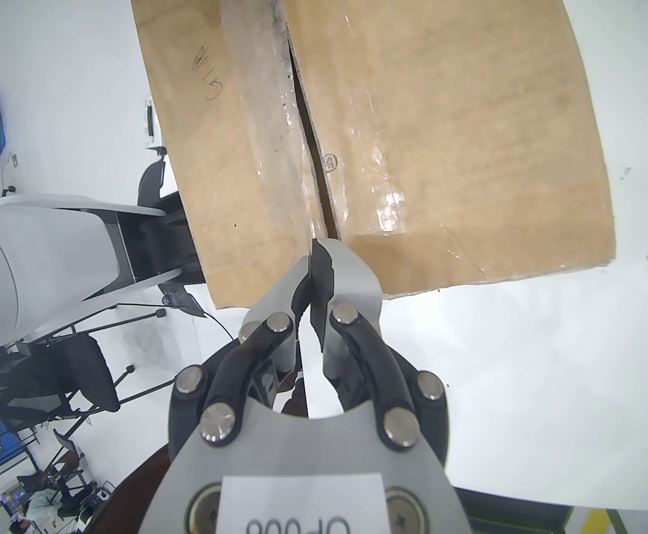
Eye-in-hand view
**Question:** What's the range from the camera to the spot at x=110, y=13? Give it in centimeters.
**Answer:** around 118.8 centimetres

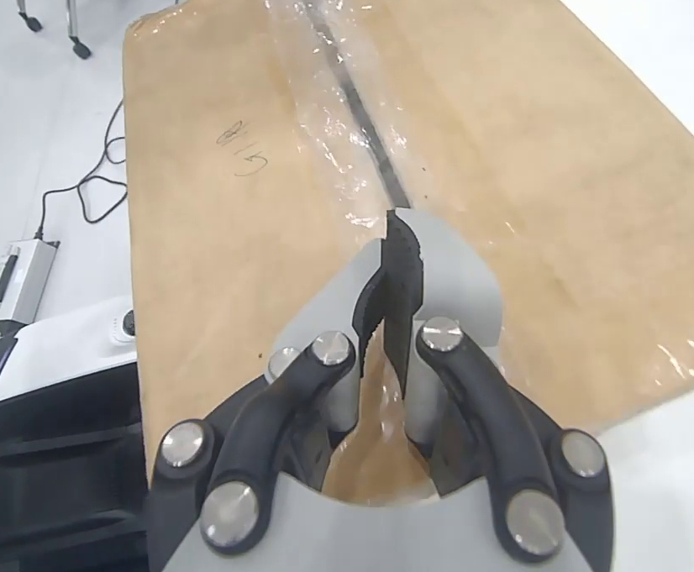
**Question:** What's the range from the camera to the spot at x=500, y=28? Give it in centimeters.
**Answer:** around 18.2 centimetres

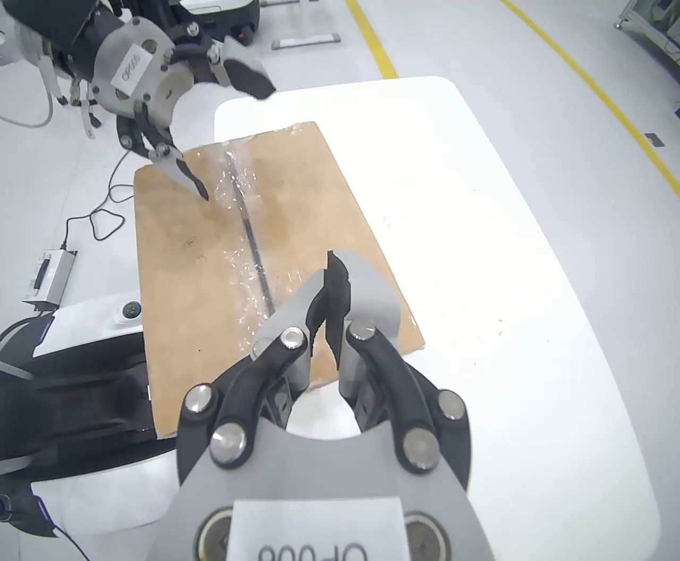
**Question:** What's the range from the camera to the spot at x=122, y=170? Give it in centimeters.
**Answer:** around 131.9 centimetres

